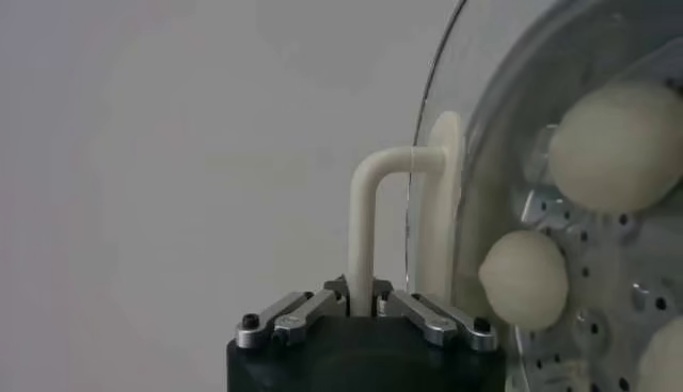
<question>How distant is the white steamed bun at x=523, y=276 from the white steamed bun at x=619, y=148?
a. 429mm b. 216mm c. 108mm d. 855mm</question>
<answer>c.</answer>
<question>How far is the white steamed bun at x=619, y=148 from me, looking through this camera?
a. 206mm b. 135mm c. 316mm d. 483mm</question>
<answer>a.</answer>
